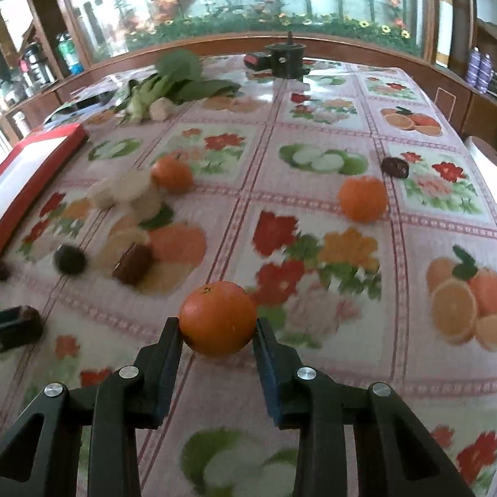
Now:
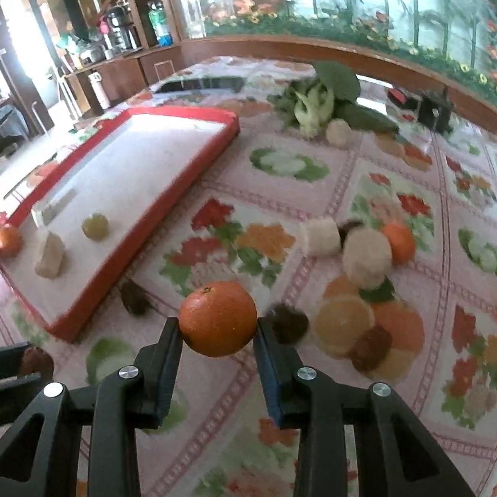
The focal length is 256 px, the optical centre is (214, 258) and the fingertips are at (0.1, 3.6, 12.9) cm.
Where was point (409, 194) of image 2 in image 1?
[221, 134]
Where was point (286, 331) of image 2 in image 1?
[70, 265]
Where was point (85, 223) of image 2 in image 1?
out of view
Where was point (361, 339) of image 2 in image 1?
[122, 257]
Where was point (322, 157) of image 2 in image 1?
[143, 133]
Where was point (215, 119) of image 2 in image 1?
[68, 133]
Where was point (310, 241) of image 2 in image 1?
[92, 197]
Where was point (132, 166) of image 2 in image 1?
[15, 186]
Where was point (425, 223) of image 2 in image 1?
[232, 152]
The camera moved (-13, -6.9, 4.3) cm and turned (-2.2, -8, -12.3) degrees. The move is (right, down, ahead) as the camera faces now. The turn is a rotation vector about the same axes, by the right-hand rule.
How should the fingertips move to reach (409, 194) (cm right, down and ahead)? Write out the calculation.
Same point in image 1: (221, 134)
Lens distortion: too large to triangulate
Depth by eye ≈ 20.0 cm
Right of the camera ≈ 20.1 cm
Down from the camera ≈ -6.6 cm
Offset = (right, down, depth) - fingertips = (20.1, -6.6, 20.0) - (0.1, 3.6, 12.9) = (20.0, -10.2, 7.1) cm
Between the fingers? no
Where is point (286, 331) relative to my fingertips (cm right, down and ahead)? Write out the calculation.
Same point in image 1: (70, 265)
Lens distortion: too large to triangulate
Depth by eye ≈ 14.0 cm
Right of the camera ≈ 4.2 cm
Down from the camera ≈ 4.2 cm
Offset = (right, down, depth) - fingertips = (4.2, 4.2, 14.0) - (0.1, 3.6, 12.9) = (4.1, 0.6, 1.1) cm
Between the fingers? maybe
